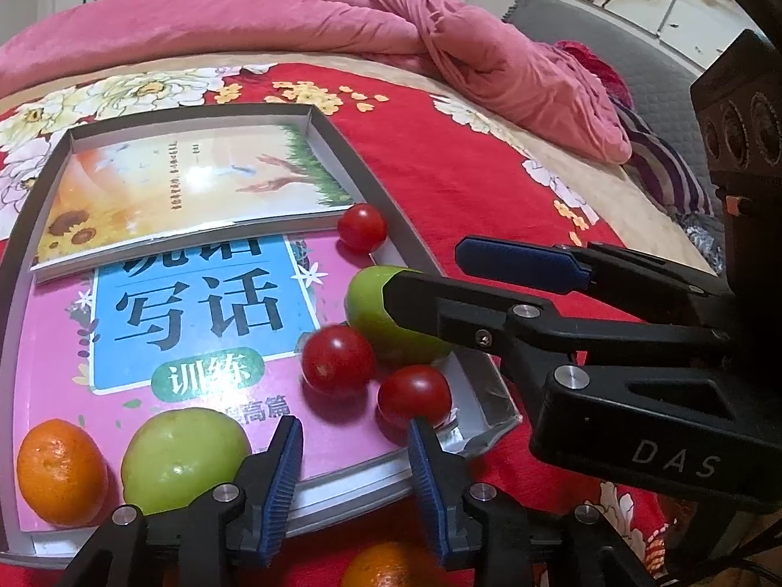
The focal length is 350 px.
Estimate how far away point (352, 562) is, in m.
0.113
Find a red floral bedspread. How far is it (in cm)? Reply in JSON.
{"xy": [458, 172], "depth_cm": 28.8}
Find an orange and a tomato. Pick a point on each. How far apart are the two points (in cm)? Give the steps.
Orange: at (392, 586), depth ≈ 9.8 cm
Tomato: at (411, 392), depth ≈ 13.6 cm
Difference across the image ≈ 6.5 cm
Depth difference = 13.6 − 9.8 = 3.8 cm
Distance = √(difference across the image² + depth difference²) = √(6.5² + 3.8²) = 7.5 cm
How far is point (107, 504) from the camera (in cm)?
9.7
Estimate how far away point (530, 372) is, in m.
0.068
